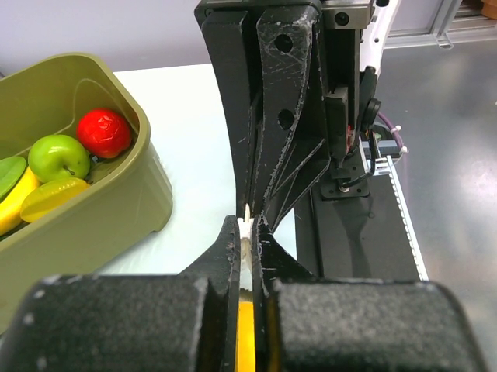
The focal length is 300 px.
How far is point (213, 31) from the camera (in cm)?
13.5
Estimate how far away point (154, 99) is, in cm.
62.5
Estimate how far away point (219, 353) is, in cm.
5.4
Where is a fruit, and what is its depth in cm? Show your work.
Pixel: (57, 156)
Edge pixels: (56, 135), (60, 178)
Span in pixels = √((60 - 56)² + (178 - 135)²) = 43 px
True span ≈ 6.6 cm
Depth = focal length × true span / span in pixels = 300 × 6.6 / 43 = 46.0 cm
